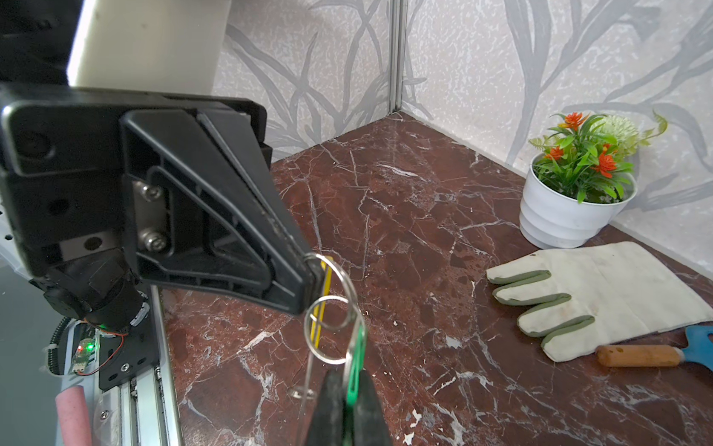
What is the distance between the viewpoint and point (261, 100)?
0.688 meters

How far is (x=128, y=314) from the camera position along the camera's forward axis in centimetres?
40.3

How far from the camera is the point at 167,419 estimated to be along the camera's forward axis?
344 mm

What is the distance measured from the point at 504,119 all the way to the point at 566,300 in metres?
0.401

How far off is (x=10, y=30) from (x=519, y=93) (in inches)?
27.86

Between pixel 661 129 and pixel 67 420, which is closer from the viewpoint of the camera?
pixel 67 420

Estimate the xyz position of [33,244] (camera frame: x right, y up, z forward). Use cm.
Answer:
(-11.1, -0.7, 9.4)

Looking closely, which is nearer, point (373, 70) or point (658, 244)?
point (658, 244)

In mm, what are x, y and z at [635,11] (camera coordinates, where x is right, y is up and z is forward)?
(400, 285, 430)

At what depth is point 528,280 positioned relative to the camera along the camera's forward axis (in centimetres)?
42.8

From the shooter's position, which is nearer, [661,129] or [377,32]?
[661,129]

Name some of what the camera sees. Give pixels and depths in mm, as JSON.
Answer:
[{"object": "green tag", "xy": [360, 347], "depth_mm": 87}]

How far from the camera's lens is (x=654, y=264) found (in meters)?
0.450

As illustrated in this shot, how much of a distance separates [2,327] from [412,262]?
659mm

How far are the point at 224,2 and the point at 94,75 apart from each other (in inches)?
2.04

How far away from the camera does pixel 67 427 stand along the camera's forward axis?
311mm

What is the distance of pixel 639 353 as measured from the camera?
356 mm

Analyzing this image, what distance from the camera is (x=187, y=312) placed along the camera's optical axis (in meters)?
0.440
